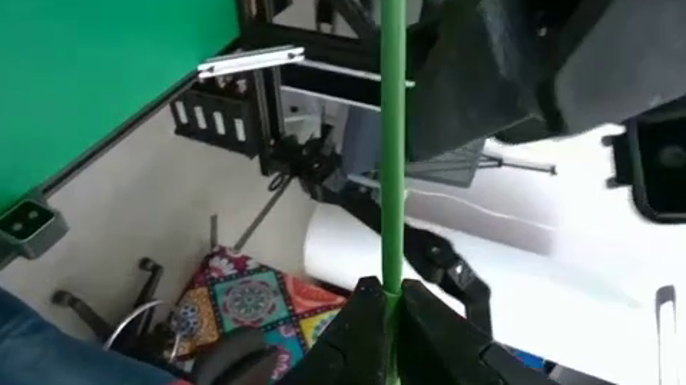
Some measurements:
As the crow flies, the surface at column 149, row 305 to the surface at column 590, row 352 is 2.30 m.
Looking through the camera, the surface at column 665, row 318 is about 2.39 m away.
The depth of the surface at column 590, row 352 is 2.53 m.
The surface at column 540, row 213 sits 3.29 m from the camera.
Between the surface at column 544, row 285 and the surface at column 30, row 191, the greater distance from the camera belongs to the surface at column 544, row 285.
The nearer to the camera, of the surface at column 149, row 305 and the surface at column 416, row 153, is the surface at column 416, row 153.
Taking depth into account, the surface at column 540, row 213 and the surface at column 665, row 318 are 1.07 m apart.
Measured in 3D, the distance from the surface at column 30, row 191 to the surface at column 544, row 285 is 2.75 m.
